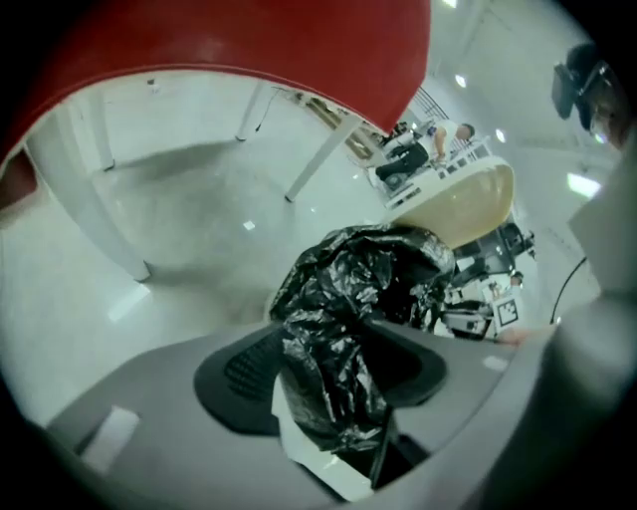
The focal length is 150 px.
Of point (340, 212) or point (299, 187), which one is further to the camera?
point (340, 212)

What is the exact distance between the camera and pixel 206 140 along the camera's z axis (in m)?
0.585

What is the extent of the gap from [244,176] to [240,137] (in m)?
0.345

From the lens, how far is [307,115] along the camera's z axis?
1.894m

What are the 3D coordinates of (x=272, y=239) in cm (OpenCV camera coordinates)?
(-20.1, -3.6, 60.9)

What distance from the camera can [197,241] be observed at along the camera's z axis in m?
0.421

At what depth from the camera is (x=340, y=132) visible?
47.2cm

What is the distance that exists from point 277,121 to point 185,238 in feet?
4.693

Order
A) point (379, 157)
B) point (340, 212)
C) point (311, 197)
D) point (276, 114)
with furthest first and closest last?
1. point (379, 157)
2. point (276, 114)
3. point (340, 212)
4. point (311, 197)

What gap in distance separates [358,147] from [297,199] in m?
2.324

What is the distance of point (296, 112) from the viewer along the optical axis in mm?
1661

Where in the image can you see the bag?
(358, 290)

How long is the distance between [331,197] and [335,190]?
5.55 inches

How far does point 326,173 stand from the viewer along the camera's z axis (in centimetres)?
120.9

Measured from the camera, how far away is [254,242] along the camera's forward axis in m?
0.554

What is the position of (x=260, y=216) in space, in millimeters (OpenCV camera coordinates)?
(-260, -136, 617)

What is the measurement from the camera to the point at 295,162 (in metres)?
0.980

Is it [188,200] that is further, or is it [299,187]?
[299,187]
